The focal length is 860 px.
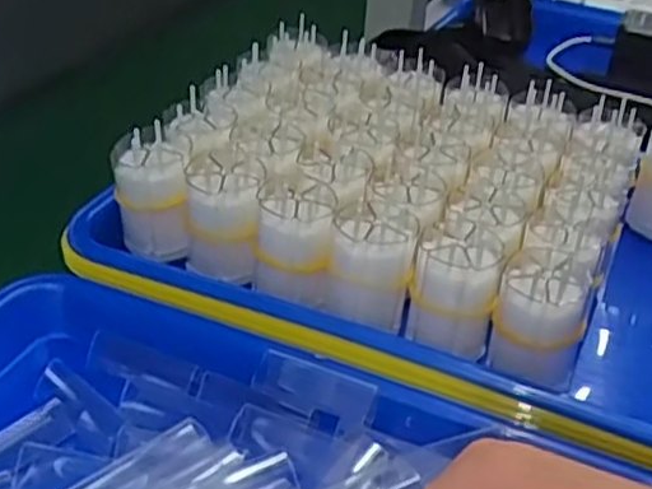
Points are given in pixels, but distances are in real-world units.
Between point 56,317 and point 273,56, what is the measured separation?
21.6 centimetres

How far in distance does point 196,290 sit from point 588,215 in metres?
0.194

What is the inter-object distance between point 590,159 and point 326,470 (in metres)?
0.222

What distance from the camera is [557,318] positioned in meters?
0.363

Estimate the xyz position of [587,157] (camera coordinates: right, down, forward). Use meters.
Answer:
(0.142, -0.048, 0.462)

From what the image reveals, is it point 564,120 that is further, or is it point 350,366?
point 564,120

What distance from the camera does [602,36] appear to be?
761 millimetres

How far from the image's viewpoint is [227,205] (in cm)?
41.9

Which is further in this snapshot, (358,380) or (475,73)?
(475,73)

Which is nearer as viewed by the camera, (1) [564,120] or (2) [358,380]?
(2) [358,380]

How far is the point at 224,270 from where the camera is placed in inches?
17.67

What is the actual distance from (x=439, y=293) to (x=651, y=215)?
18.0 centimetres

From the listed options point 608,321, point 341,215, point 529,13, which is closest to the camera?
point 341,215

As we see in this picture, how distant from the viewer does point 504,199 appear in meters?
0.428

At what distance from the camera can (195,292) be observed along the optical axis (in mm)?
417

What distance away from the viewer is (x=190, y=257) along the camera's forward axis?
0.455 m

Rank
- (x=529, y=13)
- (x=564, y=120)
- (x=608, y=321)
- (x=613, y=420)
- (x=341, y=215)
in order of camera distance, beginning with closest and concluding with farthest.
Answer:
(x=613, y=420) < (x=341, y=215) < (x=608, y=321) < (x=564, y=120) < (x=529, y=13)

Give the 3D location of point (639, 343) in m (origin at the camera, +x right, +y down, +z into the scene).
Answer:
(0.160, 0.050, 0.431)

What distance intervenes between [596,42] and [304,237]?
1.579 ft

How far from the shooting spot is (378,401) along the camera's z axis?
0.376m

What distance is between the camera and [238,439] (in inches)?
15.12

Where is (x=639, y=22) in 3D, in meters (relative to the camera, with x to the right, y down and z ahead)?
(0.277, -0.197, 0.745)
